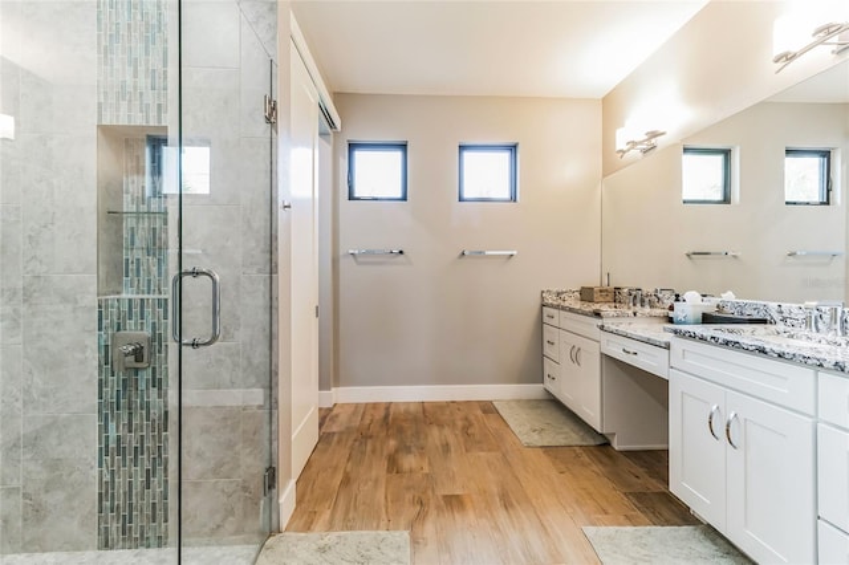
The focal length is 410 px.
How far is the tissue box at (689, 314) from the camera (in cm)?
219.7
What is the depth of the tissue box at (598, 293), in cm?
331.6
